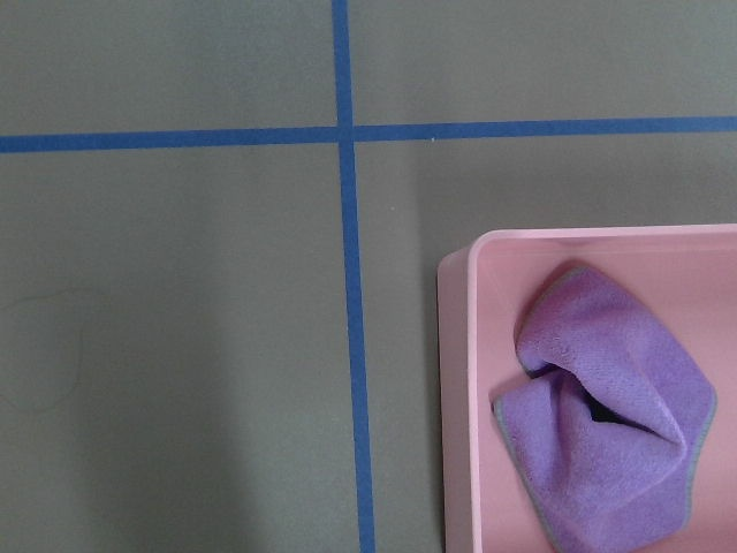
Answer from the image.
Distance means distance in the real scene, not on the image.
As the crow flies, the point at column 508, row 311 to the point at column 357, row 487 is 0.153 meters.
The point at column 357, row 487 has a depth from the camera of 0.348 meters.
The camera depth at the point at column 508, row 311 is 0.356 meters.
The point at column 382, row 226 has a depth from the camera of 0.346 meters.
Relative to the camera, the point at column 30, row 164 sits at a depth of 0.322 meters.
